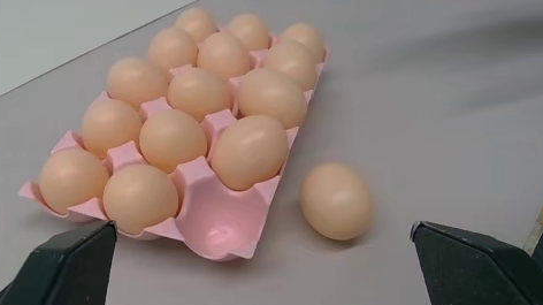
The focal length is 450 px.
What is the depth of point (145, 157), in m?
0.26
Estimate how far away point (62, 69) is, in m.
0.38
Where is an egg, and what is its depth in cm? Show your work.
Pixel: (251, 149)
Edge pixels: (217, 174), (283, 130)
Apparent size = sqrt((283 - 217)**2 + (174 - 130)**2) = 79 px
True size ~ 4.5 cm
Distance = focal length * true size / apparent size = 450 * 4.5 / 79 = 25.6 cm
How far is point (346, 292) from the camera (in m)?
0.23
